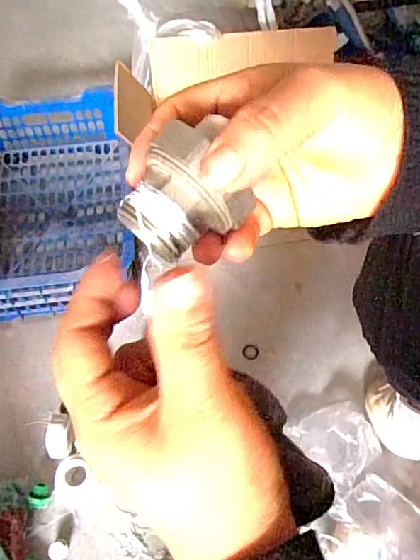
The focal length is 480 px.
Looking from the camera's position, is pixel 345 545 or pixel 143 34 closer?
pixel 345 545

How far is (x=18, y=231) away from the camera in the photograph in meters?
0.868

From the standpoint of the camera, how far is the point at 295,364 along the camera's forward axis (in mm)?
753

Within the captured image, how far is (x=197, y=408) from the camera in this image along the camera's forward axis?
6.28 inches

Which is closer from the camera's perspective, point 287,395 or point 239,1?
point 287,395

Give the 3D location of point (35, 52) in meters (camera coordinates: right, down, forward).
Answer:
(-0.431, -0.561, 1.169)

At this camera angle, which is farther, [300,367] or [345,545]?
[300,367]

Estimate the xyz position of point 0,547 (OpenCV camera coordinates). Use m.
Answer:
(-0.254, 0.325, 0.569)

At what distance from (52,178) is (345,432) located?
70.5cm

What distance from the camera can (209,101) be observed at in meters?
0.210

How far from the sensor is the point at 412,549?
59.5cm

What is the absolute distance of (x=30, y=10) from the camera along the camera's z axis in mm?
1206

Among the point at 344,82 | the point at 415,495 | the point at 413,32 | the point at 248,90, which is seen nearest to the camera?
the point at 344,82

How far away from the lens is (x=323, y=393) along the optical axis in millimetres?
726

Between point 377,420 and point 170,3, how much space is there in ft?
3.830

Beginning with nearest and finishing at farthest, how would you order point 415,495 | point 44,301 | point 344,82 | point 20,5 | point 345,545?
point 344,82 → point 345,545 → point 415,495 → point 44,301 → point 20,5

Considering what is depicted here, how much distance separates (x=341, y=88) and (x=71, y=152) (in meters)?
0.886

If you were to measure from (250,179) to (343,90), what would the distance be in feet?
0.161

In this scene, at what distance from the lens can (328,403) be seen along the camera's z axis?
71.5 centimetres

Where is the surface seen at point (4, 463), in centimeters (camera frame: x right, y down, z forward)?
(-29.3, 26.2, 67.0)

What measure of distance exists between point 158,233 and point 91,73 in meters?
1.092

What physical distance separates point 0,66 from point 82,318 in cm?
119.0

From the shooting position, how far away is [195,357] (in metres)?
0.160
